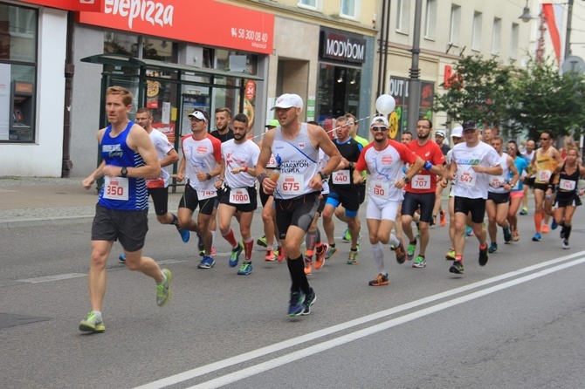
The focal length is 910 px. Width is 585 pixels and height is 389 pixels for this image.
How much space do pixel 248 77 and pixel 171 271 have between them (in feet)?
36.9

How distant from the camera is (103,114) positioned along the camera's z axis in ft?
60.0

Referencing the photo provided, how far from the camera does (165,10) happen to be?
22.6m

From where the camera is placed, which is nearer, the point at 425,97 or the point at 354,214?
the point at 354,214

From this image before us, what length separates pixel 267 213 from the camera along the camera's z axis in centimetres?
1117

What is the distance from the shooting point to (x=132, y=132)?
7031mm

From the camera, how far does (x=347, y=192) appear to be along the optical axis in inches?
460

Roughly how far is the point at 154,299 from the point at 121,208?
1.55 m

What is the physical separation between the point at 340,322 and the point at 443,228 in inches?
376

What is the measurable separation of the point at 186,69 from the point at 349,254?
8282mm

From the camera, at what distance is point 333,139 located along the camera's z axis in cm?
1216

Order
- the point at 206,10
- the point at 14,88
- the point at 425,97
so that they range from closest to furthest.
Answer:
1. the point at 14,88
2. the point at 206,10
3. the point at 425,97

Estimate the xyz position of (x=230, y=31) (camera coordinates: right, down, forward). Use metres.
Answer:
(-1.70, -4.49, 24.98)

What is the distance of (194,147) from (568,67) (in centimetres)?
2207

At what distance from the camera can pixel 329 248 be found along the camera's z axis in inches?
456

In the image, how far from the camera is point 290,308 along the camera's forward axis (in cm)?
769

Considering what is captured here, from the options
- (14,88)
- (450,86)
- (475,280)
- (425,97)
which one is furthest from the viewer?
(425,97)

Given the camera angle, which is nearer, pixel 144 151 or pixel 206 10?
pixel 144 151

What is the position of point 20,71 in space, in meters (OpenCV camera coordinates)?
(-5.80, -2.62, 19.34)

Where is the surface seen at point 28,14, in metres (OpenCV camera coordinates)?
(-5.64, -3.85, 19.38)

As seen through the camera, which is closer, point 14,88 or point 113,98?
point 113,98

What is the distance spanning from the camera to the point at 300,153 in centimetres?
798

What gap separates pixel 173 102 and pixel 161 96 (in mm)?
289
